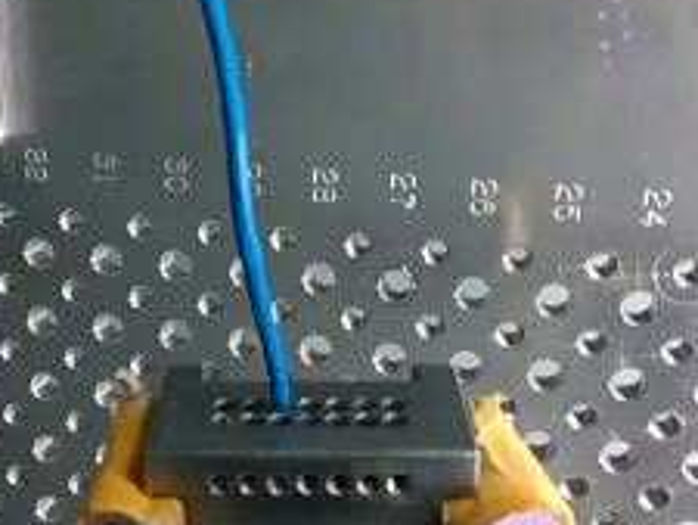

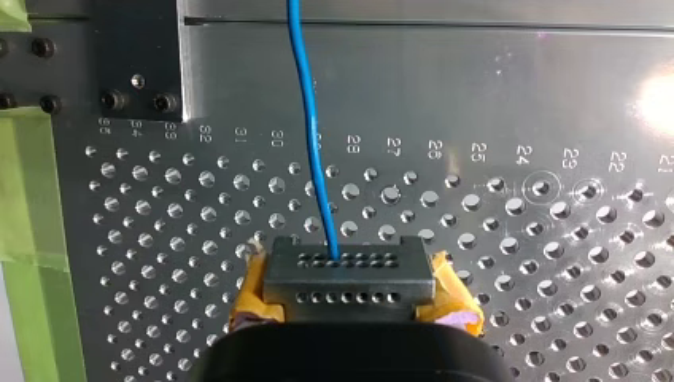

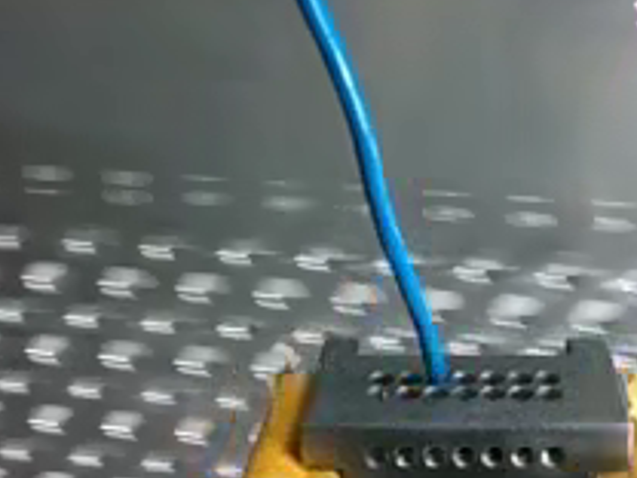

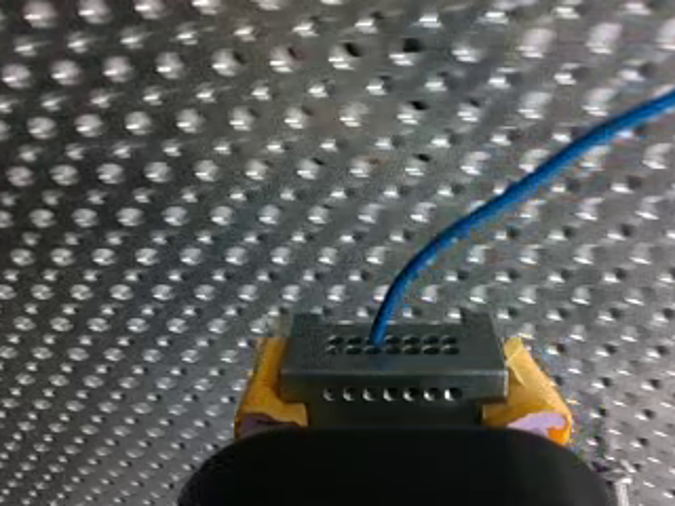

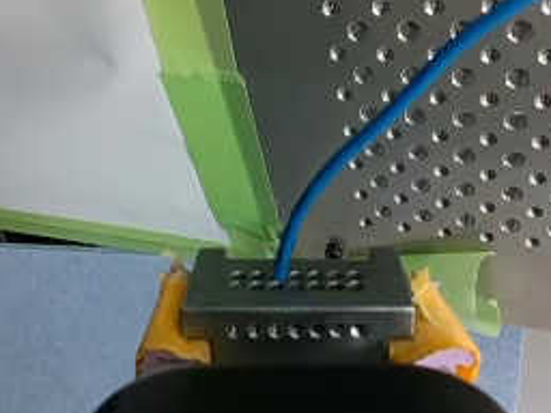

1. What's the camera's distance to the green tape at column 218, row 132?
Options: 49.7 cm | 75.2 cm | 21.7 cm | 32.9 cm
32.9 cm
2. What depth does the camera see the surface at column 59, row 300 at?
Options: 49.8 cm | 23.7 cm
49.8 cm
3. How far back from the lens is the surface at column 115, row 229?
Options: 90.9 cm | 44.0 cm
44.0 cm
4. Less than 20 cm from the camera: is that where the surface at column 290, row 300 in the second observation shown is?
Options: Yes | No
Yes
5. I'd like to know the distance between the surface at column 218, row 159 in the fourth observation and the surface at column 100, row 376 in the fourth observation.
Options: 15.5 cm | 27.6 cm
15.5 cm
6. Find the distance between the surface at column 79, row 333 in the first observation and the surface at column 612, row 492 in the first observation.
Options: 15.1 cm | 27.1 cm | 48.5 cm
15.1 cm
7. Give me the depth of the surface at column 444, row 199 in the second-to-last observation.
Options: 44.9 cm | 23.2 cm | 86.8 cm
23.2 cm
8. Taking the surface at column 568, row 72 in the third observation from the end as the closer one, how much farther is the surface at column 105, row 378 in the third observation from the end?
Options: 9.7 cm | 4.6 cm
4.6 cm
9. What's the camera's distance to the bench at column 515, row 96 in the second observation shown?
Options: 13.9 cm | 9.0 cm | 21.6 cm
21.6 cm
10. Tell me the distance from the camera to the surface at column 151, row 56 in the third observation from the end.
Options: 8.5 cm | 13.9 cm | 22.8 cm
22.8 cm
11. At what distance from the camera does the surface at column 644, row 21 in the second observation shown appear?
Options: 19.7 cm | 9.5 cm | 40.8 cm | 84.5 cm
19.7 cm
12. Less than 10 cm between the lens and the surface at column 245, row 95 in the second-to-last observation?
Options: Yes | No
No
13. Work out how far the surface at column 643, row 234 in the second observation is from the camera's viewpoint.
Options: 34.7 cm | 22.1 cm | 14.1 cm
22.1 cm
